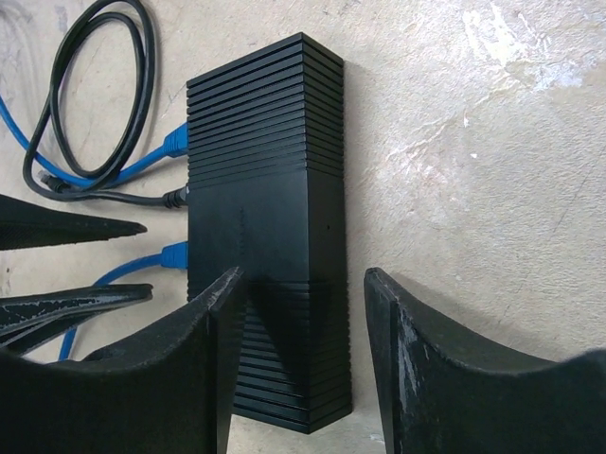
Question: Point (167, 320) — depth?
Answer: 104 mm

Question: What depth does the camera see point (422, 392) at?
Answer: 74 mm

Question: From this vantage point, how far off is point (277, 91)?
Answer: 153 mm

